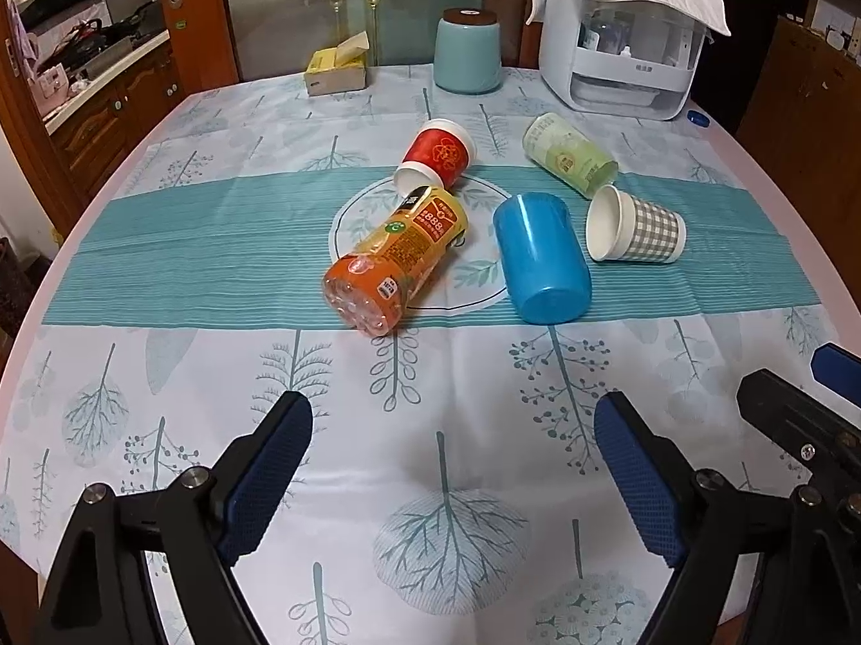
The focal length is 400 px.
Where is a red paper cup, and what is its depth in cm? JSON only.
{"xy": [435, 155], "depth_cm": 37.3}
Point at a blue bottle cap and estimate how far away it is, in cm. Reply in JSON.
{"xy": [699, 118], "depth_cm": 61.4}
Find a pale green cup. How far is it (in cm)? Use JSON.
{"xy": [571, 153], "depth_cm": 40.2}
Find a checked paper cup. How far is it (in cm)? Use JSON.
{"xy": [635, 233], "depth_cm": 32.2}
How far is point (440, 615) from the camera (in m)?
0.18
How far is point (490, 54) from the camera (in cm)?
54.8
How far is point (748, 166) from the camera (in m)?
0.54
